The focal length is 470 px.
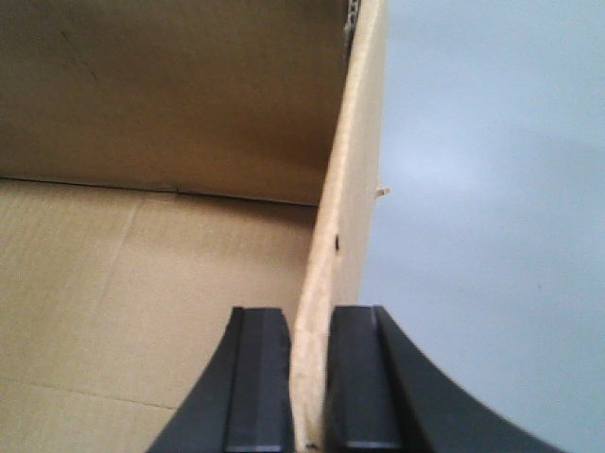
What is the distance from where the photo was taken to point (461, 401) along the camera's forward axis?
0.07 meters

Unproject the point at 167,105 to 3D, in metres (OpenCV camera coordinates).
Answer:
(-0.075, -0.059, 0.262)

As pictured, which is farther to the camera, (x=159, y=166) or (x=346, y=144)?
(x=159, y=166)

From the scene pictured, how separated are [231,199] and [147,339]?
0.11 meters

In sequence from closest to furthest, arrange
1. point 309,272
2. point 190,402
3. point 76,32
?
point 190,402, point 309,272, point 76,32

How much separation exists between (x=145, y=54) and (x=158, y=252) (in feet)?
0.50

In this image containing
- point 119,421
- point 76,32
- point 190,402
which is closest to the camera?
point 190,402

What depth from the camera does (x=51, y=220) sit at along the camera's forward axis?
1.149ft

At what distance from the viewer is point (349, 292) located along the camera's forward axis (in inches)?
6.27

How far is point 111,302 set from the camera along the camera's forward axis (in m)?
0.31

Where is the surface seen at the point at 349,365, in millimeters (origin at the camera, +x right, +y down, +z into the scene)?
(9, 29, 87)

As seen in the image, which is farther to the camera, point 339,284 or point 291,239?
point 291,239

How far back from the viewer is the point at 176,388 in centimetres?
28.5

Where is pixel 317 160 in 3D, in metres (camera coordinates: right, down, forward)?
(0.009, -0.031, 0.289)

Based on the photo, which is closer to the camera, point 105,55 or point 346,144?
point 346,144

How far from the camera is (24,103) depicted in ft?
0.92

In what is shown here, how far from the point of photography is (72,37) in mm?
219

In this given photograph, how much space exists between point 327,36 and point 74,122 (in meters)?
0.19

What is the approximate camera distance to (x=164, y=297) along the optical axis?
1.021ft

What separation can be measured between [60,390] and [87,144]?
6.13 inches

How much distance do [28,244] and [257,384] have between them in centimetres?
32.2

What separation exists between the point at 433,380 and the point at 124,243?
0.30 metres

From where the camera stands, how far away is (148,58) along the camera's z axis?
8.79 inches
